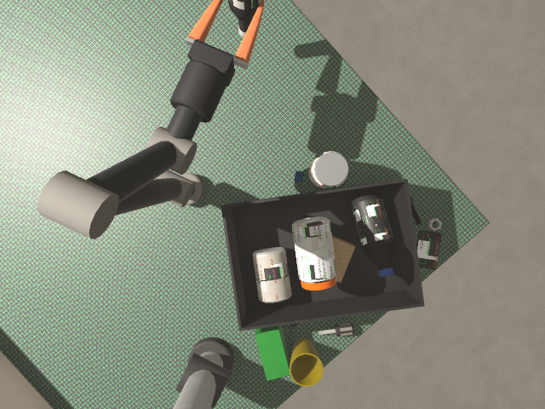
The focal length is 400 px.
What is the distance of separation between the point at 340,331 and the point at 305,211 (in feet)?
0.93

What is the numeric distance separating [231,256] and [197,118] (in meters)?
0.30

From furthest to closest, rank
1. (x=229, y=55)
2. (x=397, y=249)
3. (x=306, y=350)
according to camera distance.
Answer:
1. (x=397, y=249)
2. (x=306, y=350)
3. (x=229, y=55)

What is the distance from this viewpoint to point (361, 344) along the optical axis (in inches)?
61.56

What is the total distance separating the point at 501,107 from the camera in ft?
4.99

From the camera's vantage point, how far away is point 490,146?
1.53 metres

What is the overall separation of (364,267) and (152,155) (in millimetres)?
571

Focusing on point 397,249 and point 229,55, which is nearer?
point 229,55

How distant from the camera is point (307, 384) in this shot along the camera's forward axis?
829mm

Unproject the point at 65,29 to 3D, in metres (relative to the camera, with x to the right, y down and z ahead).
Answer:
(-0.479, -0.406, 0.929)

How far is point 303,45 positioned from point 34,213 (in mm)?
741

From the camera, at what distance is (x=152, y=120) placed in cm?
93.1

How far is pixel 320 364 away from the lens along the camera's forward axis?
2.737ft

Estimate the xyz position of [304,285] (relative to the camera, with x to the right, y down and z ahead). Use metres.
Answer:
(0.064, 0.164, 0.808)

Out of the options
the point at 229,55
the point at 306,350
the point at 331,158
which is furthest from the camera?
the point at 306,350

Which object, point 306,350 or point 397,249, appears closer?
point 306,350

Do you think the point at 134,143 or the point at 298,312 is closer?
the point at 298,312

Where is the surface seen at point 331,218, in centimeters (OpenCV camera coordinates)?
(13.7, 3.2, 92.6)

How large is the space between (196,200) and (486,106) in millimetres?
1220

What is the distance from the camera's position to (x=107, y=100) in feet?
3.06

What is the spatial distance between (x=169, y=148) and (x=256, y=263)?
0.36m

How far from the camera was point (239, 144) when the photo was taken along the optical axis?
3.046 feet

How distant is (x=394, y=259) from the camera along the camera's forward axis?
92.5cm
